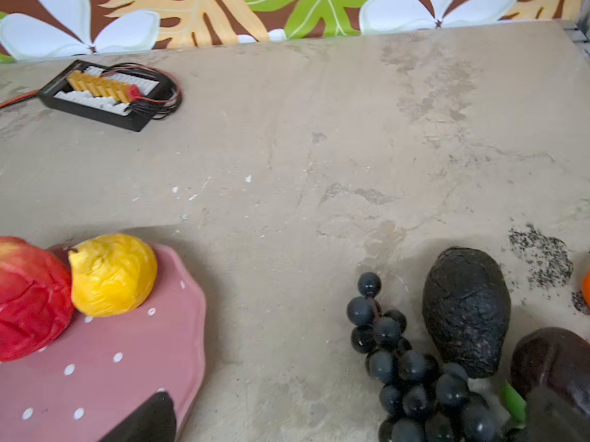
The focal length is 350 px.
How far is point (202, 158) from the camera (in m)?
0.37
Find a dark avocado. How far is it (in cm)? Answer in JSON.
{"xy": [465, 297], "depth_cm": 22.2}
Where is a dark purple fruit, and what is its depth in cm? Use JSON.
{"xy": [367, 283], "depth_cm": 26.0}
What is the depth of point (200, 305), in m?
0.25
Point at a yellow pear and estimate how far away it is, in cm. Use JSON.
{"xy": [114, 264], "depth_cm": 24.0}
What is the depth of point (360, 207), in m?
0.33
